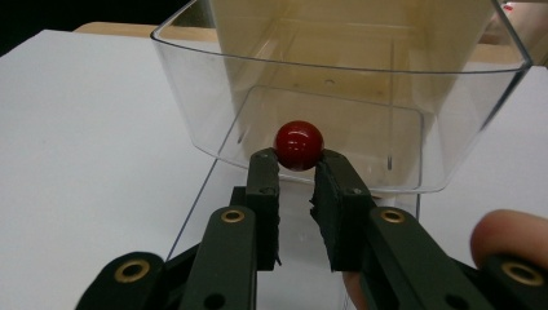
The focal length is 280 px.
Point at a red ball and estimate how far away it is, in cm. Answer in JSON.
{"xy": [297, 145], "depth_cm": 10.2}
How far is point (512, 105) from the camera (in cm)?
30.2
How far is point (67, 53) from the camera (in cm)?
47.4
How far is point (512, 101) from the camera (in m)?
0.306
